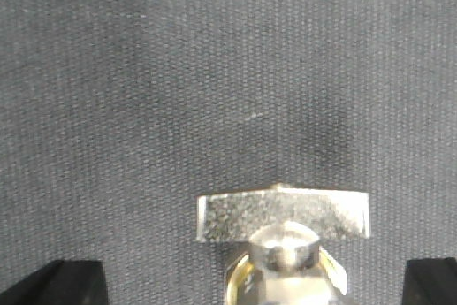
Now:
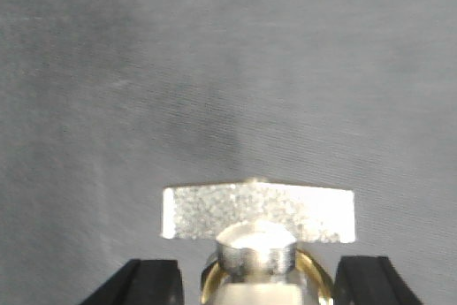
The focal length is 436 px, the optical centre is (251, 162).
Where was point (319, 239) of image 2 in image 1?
moved
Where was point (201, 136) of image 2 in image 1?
hidden
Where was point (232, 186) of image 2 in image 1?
moved
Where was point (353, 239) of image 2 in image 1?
moved
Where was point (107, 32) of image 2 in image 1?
[218, 41]
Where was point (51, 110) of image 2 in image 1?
[133, 155]
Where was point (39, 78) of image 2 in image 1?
[116, 106]
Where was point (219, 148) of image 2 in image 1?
hidden
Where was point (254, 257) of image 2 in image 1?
moved
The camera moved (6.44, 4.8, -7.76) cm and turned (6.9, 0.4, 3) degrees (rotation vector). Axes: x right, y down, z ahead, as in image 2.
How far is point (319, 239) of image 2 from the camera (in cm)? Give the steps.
In image 1: it moved, so can't triangulate
Depth by eye ≈ 12.5 cm
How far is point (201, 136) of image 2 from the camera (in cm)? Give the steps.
In image 1: hidden, so can't triangulate
Depth by eye ≈ 24.6 cm
